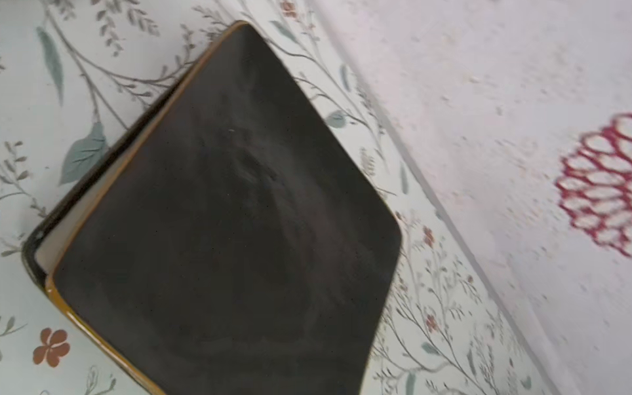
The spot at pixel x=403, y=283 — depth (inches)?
Maybe 16.2 inches.
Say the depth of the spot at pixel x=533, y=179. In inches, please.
The spot at pixel x=533, y=179 sits about 19.3 inches away.
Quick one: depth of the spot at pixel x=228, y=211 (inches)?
9.7 inches, roughly.
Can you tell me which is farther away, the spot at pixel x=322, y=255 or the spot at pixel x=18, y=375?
the spot at pixel x=322, y=255
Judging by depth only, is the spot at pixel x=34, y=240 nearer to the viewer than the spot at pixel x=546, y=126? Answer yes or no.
yes
